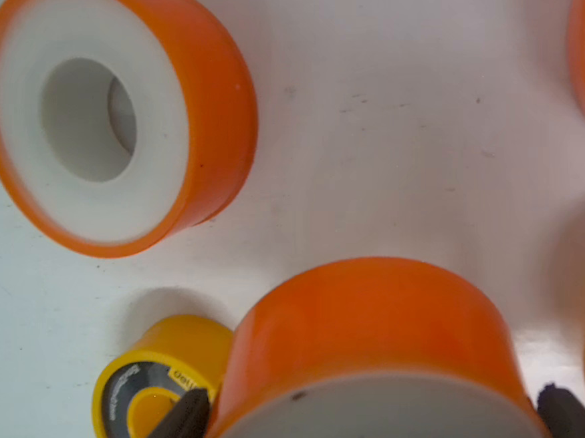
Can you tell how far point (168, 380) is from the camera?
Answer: Approximately 15.4 cm.
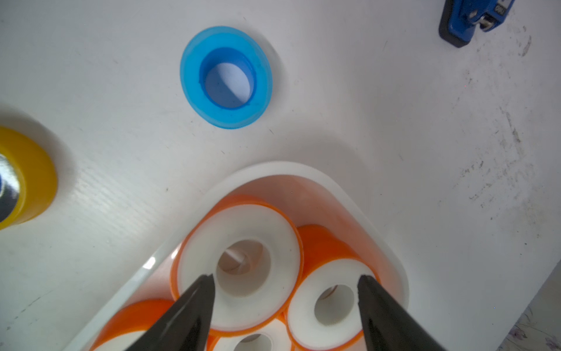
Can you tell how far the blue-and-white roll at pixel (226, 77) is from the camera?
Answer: Approximately 13.8 cm.
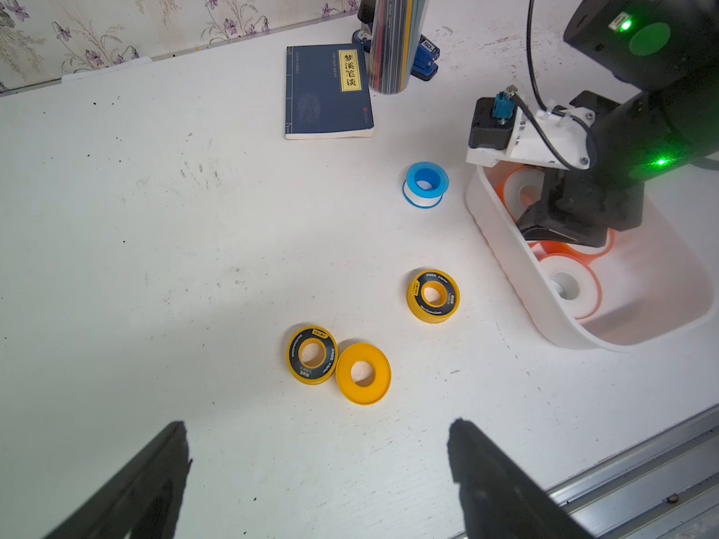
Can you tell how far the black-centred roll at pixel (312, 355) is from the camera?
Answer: Approximately 32.1 cm.
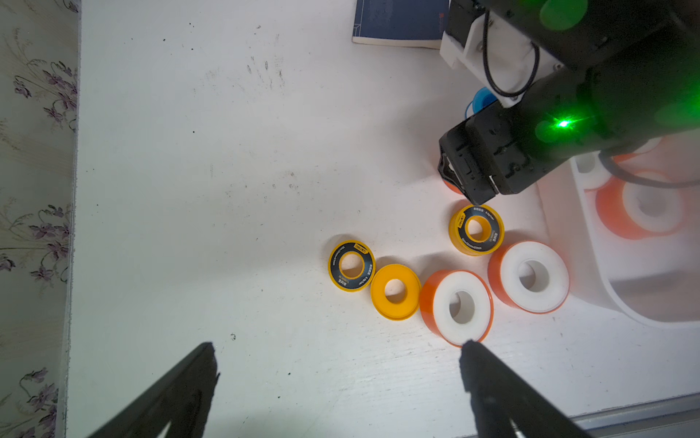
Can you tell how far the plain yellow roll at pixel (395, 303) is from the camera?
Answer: Approximately 26.9 cm.
